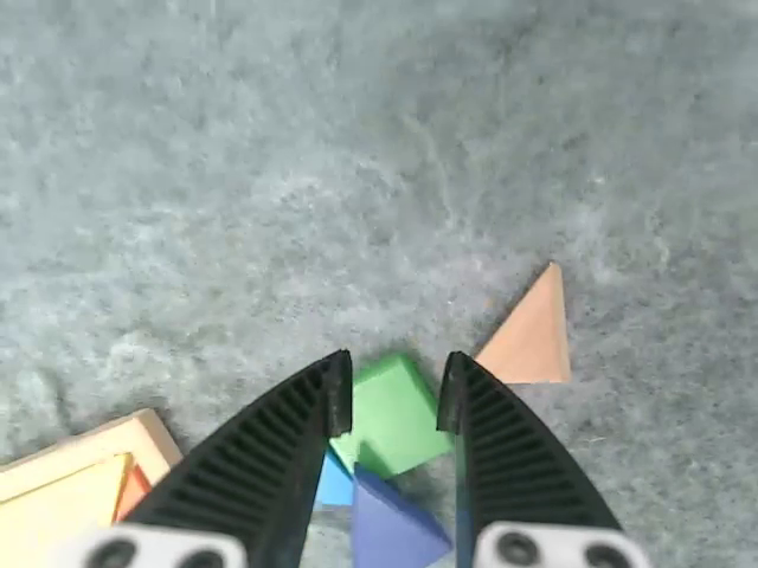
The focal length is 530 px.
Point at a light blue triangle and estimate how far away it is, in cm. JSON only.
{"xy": [335, 484], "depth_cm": 17.6}
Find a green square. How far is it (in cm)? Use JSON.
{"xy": [393, 437], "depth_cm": 17.2}
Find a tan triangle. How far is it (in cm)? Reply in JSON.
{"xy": [527, 352], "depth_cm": 16.2}
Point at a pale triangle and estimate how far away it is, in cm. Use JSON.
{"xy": [43, 517], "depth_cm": 19.5}
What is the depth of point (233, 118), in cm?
15.9
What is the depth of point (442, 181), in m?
0.157
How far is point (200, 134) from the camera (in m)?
0.161
